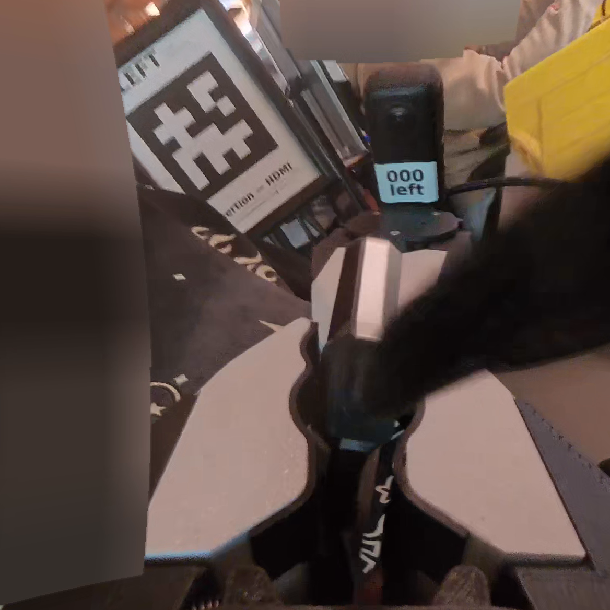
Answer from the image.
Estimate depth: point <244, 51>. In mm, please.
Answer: 646 millimetres
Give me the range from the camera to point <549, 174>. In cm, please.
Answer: 37.5 centimetres
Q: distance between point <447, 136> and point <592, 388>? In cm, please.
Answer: 92.6 centimetres
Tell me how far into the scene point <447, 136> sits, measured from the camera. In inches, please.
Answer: 39.1 inches
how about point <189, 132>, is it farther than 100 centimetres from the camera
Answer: no
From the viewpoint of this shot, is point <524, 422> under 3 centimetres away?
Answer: no
